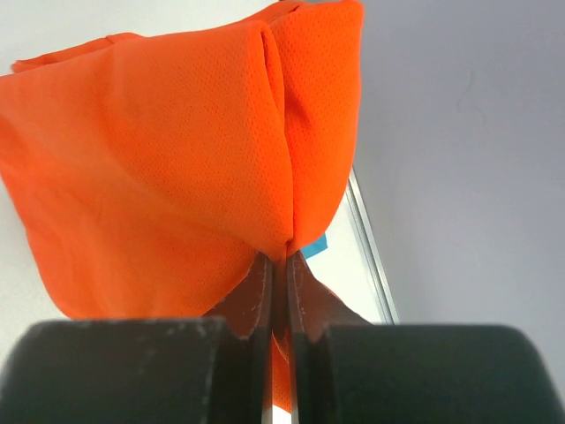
Prompt: I want to know how far the point at (255, 105) is from the camera.
Response: about 11.0 centimeters

Prompt: How far away does the point at (205, 291) sit from the point where this was shot?
Response: about 14.9 centimeters

Prompt: Camera-to-point at (375, 262) range?
Response: about 42.7 centimeters

Prompt: Of the point at (233, 253) and the point at (364, 206), which sits deeper in the scene?
Response: the point at (364, 206)

Prompt: please estimate depth for the point at (251, 324)
Response: about 7.3 centimeters

Prompt: In three-dimensional space, how far apart are the point at (251, 324) and the point at (233, 253)?
Response: about 6.8 centimeters

Prompt: Compute the depth of the point at (463, 214) in camera coordinates.
Response: about 31.8 centimeters

Prompt: If I drew a straight line from the point at (205, 291) to the point at (375, 262), how long would it be?
Response: about 31.6 centimeters

